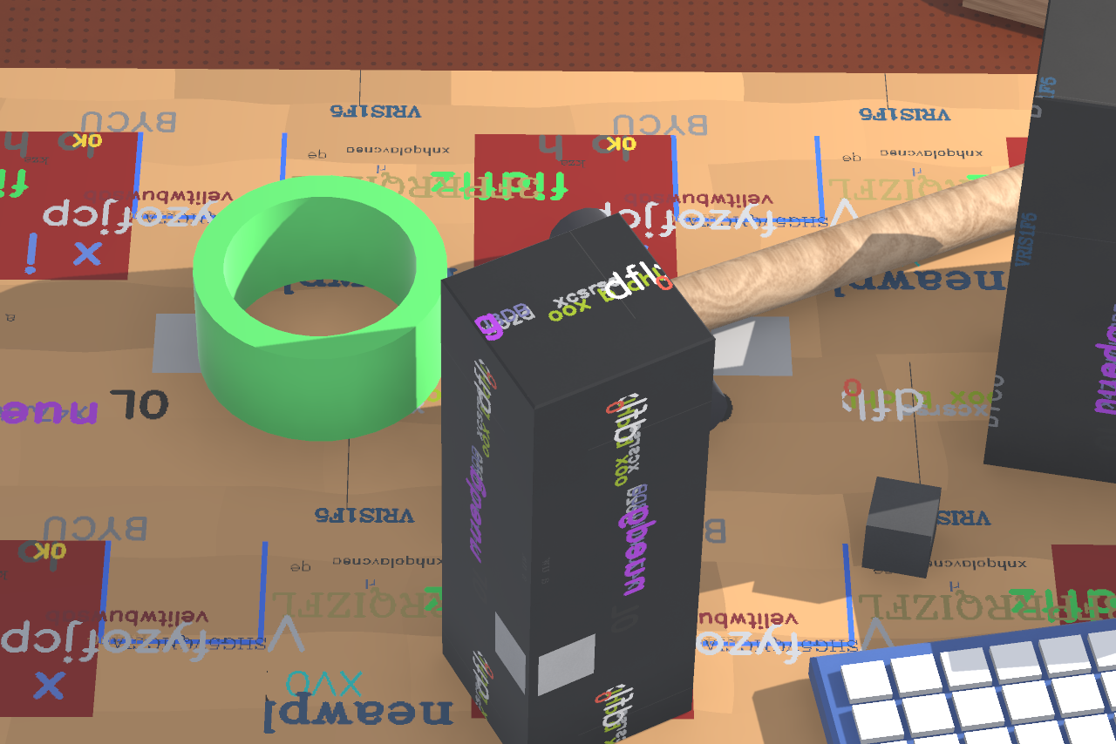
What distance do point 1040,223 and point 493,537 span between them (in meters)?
0.241

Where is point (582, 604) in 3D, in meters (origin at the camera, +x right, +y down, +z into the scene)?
(0.009, 0.082, 1.537)

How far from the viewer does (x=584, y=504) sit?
1496mm

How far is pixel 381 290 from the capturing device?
5.775ft

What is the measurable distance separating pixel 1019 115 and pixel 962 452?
0.194 m

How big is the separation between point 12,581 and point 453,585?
182 mm

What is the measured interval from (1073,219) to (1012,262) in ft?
0.110

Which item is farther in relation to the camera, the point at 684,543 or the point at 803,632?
the point at 803,632

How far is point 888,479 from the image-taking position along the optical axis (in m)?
1.666

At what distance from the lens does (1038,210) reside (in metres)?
1.597

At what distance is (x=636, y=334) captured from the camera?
57.77 inches

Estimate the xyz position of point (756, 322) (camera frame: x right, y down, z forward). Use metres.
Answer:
(0.080, -0.020, 1.754)

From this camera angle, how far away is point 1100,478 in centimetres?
169.8

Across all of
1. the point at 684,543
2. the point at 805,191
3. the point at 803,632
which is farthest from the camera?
the point at 805,191

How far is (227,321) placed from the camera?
5.527 feet

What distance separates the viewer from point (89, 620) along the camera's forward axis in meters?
1.645

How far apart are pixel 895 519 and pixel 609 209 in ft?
0.715

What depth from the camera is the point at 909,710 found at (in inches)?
63.03

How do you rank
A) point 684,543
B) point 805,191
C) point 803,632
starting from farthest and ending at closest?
1. point 805,191
2. point 803,632
3. point 684,543

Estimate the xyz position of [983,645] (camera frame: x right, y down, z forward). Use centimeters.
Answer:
(15.9, 10.3, 162.6)

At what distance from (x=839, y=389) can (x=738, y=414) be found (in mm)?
43

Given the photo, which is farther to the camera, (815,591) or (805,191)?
(805,191)

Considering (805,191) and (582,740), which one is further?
(805,191)
